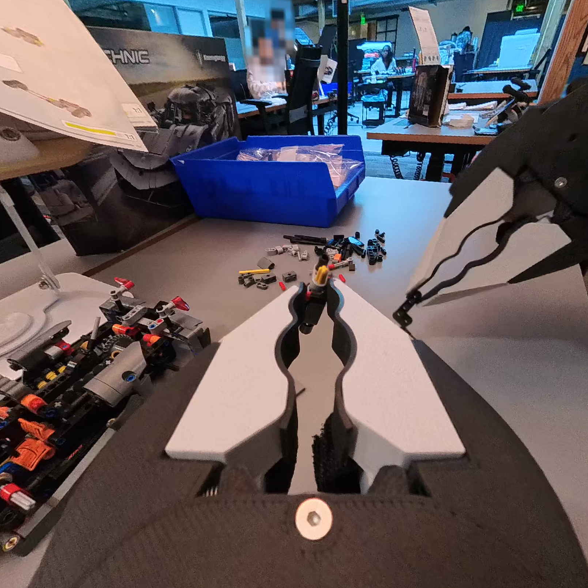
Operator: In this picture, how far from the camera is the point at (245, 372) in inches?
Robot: 3
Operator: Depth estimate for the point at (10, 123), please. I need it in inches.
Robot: 11
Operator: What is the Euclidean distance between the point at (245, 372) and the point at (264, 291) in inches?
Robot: 11
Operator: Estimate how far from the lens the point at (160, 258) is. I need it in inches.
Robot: 18
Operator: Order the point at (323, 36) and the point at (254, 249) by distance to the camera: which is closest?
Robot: point at (254, 249)
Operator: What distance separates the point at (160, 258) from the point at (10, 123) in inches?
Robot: 8
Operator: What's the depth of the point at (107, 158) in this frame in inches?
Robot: 18
